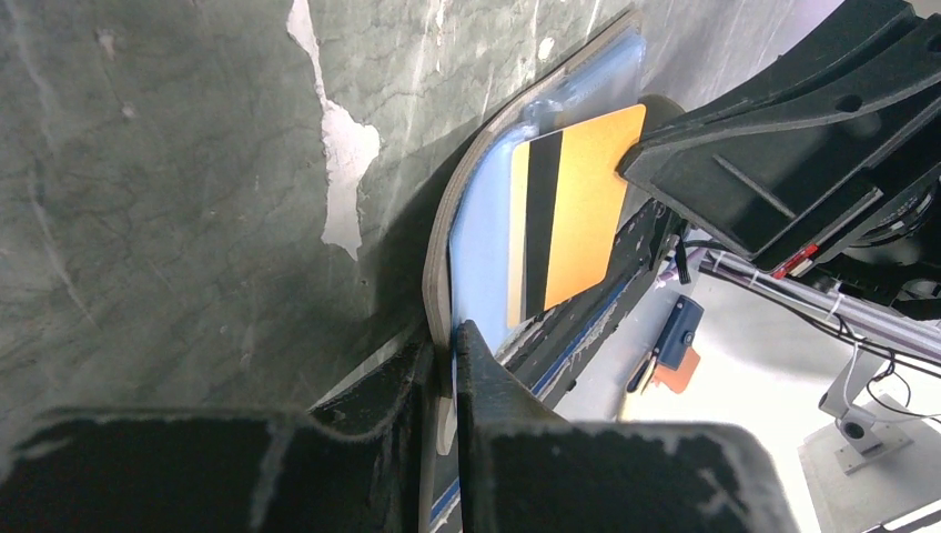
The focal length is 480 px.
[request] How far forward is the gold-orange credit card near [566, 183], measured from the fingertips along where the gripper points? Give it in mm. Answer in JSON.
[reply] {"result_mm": 49}
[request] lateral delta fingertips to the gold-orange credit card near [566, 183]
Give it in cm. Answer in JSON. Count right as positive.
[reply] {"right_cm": 4.0}
